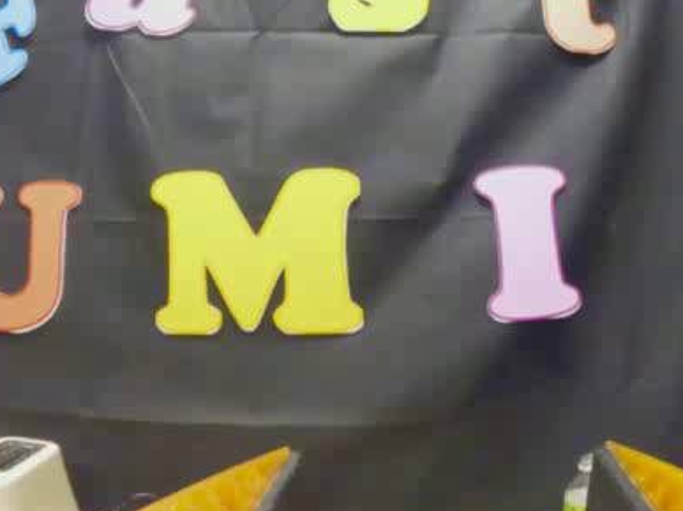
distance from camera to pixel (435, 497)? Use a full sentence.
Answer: Along the camera's viewing axis, pixel (435, 497) is 913 mm out.
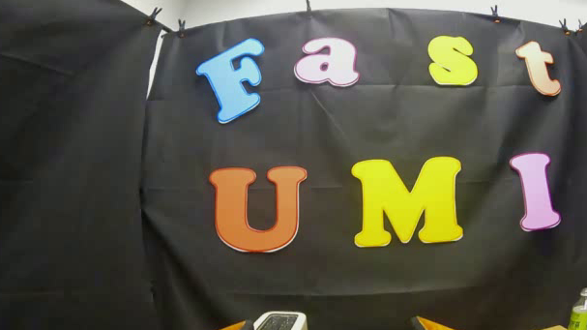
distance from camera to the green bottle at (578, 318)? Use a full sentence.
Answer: Along the camera's viewing axis, the green bottle at (578, 318) is 403 mm out.
